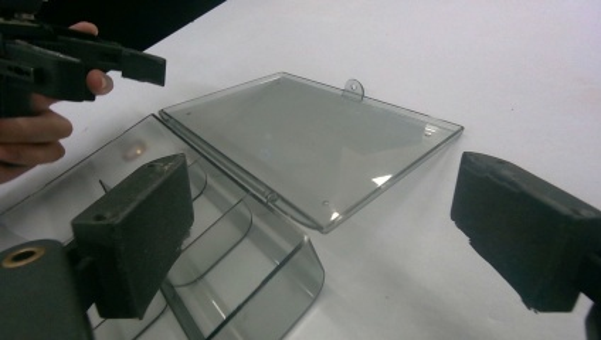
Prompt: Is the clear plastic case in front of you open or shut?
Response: Open

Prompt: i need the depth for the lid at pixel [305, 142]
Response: 0.230 m, roughly.

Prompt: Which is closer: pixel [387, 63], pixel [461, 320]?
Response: Pixel [461, 320] is nearer the lens.

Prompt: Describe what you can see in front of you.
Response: A clear plastic case with divided compartments rests on a white surface between my dark gripper fingers. At the upper left, a person's hand is holding a black device, and the background behind it is dark.

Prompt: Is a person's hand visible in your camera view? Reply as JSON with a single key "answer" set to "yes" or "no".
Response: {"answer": "yes"}

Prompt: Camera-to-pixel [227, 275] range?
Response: It's roughly 0.170 m from the lens.

